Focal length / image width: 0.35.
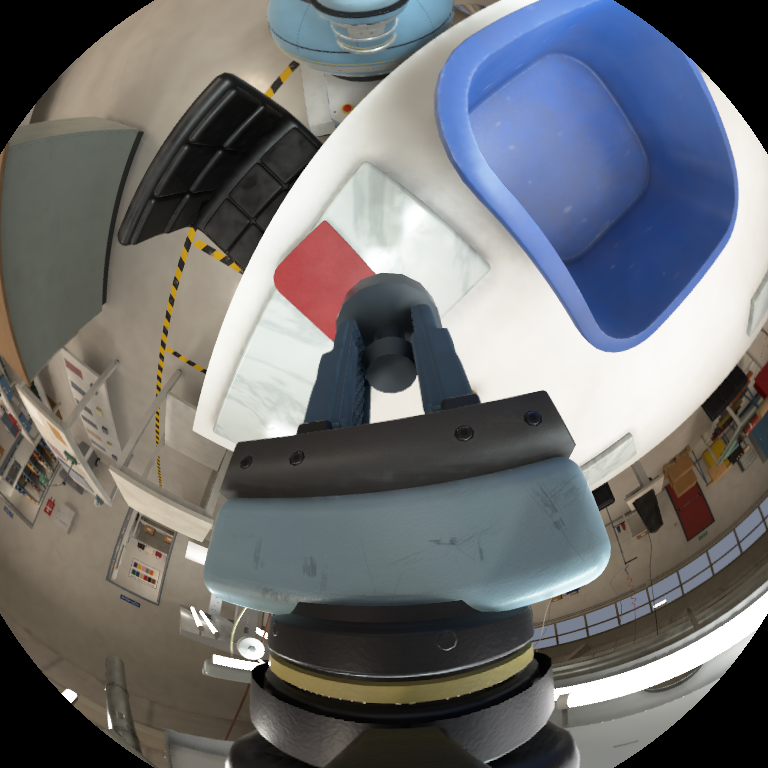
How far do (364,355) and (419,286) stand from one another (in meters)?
0.06

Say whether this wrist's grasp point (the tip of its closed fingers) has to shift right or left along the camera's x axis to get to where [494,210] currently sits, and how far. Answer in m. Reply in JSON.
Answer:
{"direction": "right", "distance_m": 0.068}

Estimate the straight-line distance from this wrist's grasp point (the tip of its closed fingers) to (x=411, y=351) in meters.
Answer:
0.03

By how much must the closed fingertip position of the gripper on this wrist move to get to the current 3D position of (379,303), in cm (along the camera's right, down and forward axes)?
(-0.5, -1.5, -0.8)

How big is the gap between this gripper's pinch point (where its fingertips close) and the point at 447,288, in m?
0.21

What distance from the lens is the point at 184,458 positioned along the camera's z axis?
2532 mm

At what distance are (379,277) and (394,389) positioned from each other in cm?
6.4

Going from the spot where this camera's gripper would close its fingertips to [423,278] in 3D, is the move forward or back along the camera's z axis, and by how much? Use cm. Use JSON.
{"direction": "forward", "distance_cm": 16.7}

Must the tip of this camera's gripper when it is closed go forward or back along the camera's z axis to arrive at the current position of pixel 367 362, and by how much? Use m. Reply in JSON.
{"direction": "back", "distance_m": 0.025}

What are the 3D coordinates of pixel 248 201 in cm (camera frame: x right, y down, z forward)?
(-31.3, -42.2, 46.9)

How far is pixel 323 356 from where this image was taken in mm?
121

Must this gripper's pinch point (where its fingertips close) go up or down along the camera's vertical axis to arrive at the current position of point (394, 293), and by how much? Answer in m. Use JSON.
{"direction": "up", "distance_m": 0.020}

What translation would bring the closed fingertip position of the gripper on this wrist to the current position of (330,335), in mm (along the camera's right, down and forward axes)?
(-77, -39, 216)

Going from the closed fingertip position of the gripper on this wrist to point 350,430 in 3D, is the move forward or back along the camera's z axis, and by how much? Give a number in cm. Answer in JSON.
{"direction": "back", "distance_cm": 8.0}

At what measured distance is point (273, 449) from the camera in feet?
0.23

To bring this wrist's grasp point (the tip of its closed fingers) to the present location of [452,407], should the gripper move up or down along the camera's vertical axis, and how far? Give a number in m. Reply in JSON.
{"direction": "down", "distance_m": 0.036}

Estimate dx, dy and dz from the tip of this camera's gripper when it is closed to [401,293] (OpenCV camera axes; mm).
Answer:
(7, -20, -11)

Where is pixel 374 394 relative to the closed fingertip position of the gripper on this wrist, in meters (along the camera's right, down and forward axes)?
(-0.020, 0.048, 0.334)

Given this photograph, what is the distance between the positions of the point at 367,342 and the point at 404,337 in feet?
0.07

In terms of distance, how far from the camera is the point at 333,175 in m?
0.25
